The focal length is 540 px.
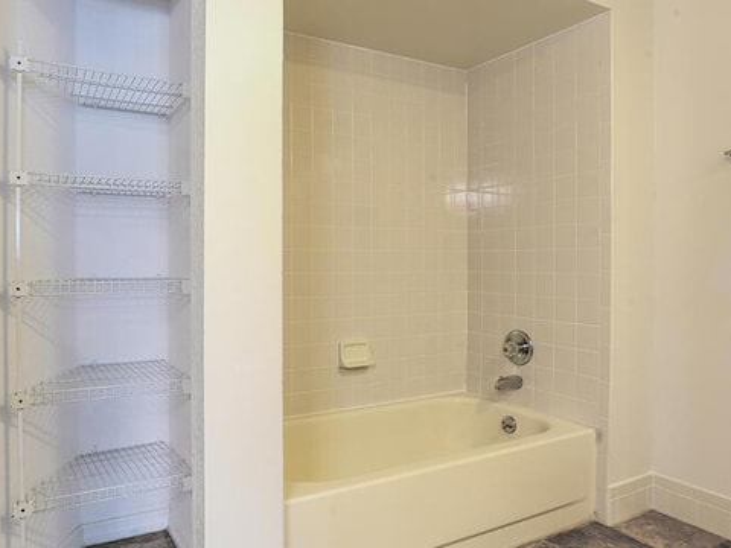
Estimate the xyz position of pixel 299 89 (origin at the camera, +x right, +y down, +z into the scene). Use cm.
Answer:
(-31, -85, 245)

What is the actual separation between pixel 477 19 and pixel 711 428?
76.0 inches

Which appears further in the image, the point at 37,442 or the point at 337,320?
the point at 337,320

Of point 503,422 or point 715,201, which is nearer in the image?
point 715,201

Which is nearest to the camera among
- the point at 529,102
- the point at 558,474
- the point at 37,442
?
the point at 37,442

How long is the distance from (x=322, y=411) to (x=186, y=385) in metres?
1.05

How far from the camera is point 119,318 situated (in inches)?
71.5

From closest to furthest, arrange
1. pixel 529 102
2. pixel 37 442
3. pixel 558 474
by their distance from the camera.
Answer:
pixel 37 442 < pixel 558 474 < pixel 529 102

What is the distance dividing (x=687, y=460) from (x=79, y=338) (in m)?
2.43

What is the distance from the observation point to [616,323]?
2311 millimetres

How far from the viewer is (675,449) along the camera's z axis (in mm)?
2382

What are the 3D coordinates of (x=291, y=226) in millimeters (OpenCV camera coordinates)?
(-340, -219, 2439)

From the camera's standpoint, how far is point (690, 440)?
233 centimetres

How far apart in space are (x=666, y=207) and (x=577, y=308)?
564 millimetres

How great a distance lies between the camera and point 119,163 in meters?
1.81

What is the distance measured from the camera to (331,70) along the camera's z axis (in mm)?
2532

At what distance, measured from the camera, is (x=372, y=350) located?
2681 mm

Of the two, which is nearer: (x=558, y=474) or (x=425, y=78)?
(x=558, y=474)

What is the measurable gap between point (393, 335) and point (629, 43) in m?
1.66

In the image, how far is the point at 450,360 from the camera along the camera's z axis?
2941mm

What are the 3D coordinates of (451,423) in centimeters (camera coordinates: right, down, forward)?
(44, 78, 283)

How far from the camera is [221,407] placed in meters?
1.47

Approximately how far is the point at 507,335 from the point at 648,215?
0.82m
